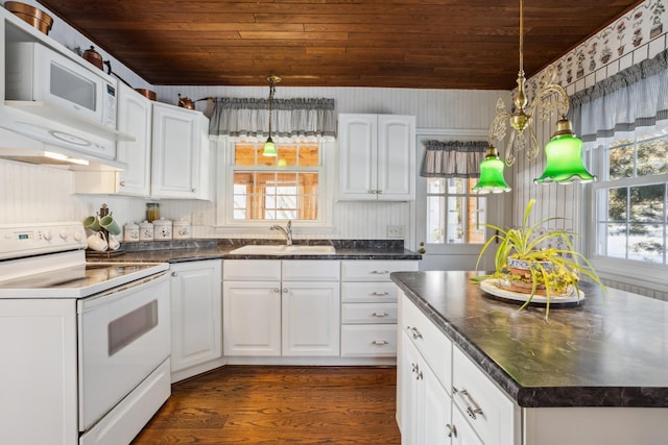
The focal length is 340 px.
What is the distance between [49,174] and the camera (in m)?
2.06

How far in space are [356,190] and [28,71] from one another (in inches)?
85.6

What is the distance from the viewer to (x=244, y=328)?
2.63 metres

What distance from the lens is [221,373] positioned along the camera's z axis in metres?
2.59

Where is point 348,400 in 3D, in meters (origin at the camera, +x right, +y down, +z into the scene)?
(0.09, 1.17, 2.22)

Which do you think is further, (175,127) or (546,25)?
(175,127)

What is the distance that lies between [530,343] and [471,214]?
2.68 meters

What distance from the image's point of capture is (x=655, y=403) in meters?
0.61

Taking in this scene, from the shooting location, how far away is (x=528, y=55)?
8.71 ft

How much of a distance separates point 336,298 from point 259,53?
199 cm

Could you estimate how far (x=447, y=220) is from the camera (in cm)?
332

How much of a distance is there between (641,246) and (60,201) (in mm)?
3618

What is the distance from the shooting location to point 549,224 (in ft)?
9.04

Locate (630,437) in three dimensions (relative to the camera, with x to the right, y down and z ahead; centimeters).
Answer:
(56, 41, 64)

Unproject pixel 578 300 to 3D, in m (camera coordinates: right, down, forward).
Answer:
(0.85, 0.27, 1.17)

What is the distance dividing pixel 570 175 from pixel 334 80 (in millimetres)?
2446

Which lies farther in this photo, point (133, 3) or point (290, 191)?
point (290, 191)

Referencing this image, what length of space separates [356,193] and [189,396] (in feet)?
6.47

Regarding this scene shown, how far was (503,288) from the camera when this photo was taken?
4.21 feet

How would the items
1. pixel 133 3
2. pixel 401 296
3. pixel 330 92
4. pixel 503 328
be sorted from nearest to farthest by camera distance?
pixel 503 328, pixel 401 296, pixel 133 3, pixel 330 92

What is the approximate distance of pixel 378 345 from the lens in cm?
267

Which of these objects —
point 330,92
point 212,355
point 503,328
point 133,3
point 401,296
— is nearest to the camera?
point 503,328

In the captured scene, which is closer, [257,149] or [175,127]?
[175,127]
